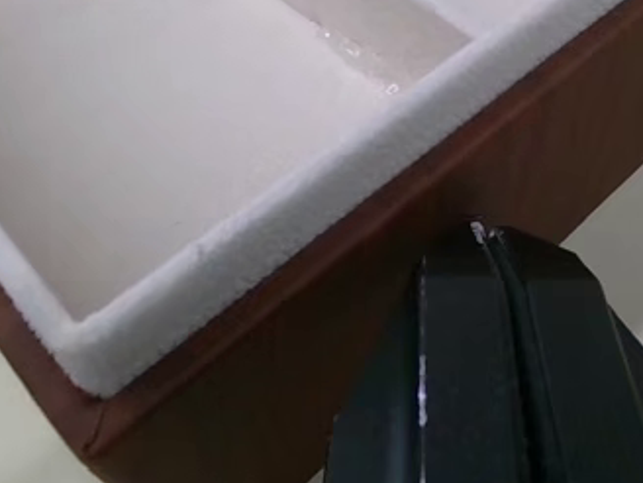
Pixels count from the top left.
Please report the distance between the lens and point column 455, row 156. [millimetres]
90 mm
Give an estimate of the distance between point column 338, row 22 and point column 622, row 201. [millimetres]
71 mm
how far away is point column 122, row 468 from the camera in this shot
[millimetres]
81 mm
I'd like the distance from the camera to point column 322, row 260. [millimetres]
84 mm
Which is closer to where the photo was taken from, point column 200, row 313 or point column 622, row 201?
point column 200, row 313
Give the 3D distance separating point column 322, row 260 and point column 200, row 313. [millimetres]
14 mm
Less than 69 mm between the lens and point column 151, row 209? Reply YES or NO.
NO
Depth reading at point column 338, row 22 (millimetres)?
164 mm
